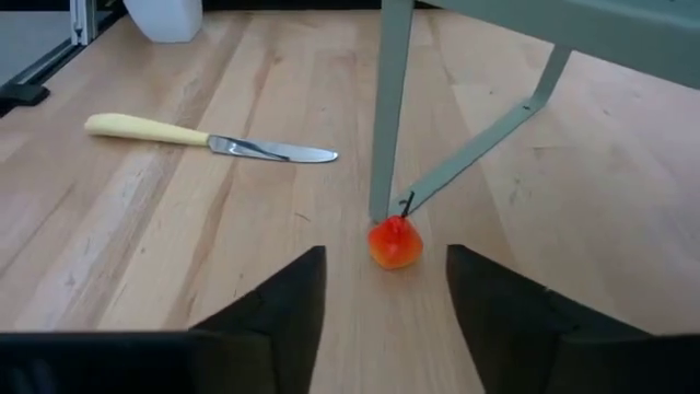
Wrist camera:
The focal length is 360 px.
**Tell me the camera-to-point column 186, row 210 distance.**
~9.6 in

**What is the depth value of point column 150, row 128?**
~11.4 in

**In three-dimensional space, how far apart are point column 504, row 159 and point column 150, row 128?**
~11.3 in

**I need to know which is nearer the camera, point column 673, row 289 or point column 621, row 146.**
Point column 673, row 289

